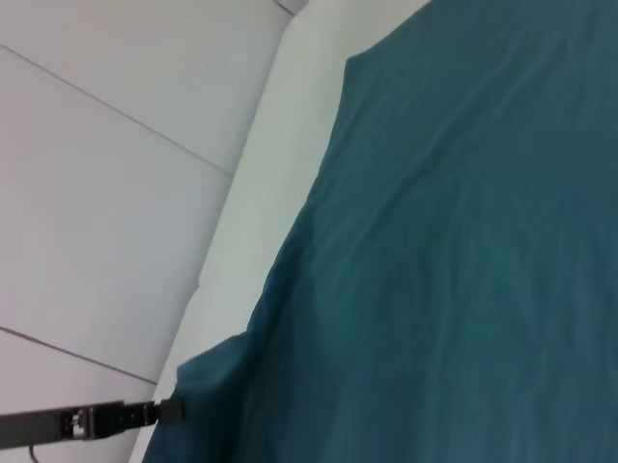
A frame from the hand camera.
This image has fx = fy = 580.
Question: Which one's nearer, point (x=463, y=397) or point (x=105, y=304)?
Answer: Looks like point (x=463, y=397).

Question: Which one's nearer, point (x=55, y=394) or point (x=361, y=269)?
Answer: Looks like point (x=361, y=269).

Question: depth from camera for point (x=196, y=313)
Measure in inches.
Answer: That's 34.4 inches.

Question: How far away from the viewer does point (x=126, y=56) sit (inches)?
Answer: That's 37.7 inches.

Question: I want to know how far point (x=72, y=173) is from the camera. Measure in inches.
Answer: 34.6 inches from the camera.

